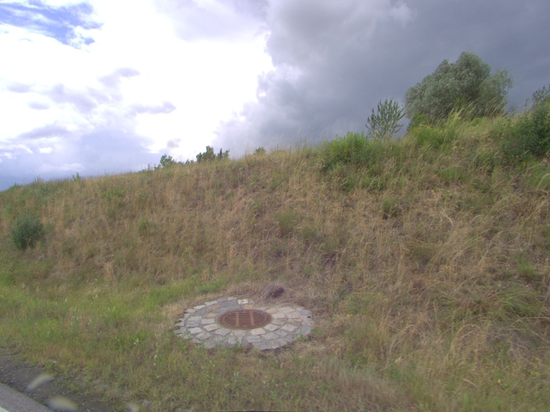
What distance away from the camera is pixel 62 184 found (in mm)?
17445

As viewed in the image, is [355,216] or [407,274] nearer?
[407,274]

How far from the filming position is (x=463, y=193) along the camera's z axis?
7043 millimetres

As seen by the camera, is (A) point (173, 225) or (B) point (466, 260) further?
(A) point (173, 225)

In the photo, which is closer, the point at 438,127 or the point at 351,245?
the point at 351,245

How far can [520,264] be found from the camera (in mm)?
5366

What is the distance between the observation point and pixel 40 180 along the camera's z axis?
19.4 meters

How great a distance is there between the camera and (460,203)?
6843 millimetres

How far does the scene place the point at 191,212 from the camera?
976 centimetres

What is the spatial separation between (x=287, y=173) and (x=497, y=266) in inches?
229

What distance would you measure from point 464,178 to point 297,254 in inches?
153

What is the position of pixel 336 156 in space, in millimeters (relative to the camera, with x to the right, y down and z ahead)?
(1650, -1300, 9337)

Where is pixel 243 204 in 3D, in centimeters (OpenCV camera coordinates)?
(-89, -5, 929)

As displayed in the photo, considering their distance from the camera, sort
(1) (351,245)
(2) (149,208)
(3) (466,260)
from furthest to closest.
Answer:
1. (2) (149,208)
2. (1) (351,245)
3. (3) (466,260)

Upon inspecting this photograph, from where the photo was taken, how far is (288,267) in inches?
255

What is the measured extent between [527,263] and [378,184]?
341 centimetres

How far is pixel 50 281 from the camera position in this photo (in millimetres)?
8401

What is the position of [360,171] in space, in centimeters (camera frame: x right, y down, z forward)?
(221, -85, 893)

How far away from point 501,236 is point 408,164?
314cm

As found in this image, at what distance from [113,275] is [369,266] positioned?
19.8ft

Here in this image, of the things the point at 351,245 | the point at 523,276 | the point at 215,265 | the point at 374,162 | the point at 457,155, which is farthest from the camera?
the point at 374,162

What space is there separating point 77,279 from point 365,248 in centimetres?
704

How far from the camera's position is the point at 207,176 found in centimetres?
1138
